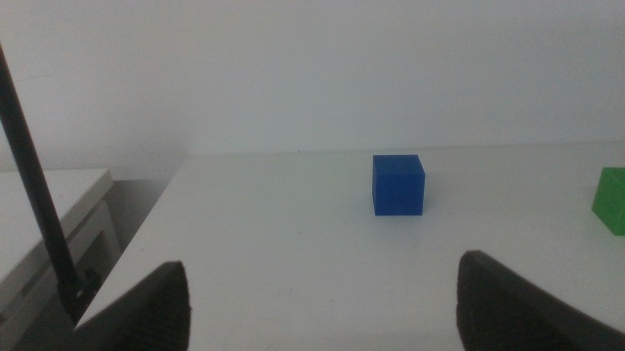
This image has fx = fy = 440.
> Is it the case that the spot at pixel (x=550, y=114) lies farther from the camera than the spot at pixel (x=452, y=281)?
yep
> Is it the case that the spot at pixel (x=451, y=275) lies farther from the camera than the spot at pixel (x=545, y=32)?
nope
> Is it the case that the spot at pixel (x=400, y=65) lies farther from the camera than the spot at pixel (x=246, y=295)?
yep
> If I'm looking through this camera, how far away is the spot at pixel (x=381, y=334)? Use cm. No need to be exact.
It's 33 cm away.
> How far is it from the spot at pixel (x=451, y=275) over to the spot at pixel (x=545, y=32)? Use cm. No need to be exact.
Roughly 36 cm in a straight line.
> Please compute the straight-line distance between the spot at pixel (x=452, y=281) and the spot at pixel (x=381, y=334). Use cm. No need to be exact.
The distance is about 9 cm.
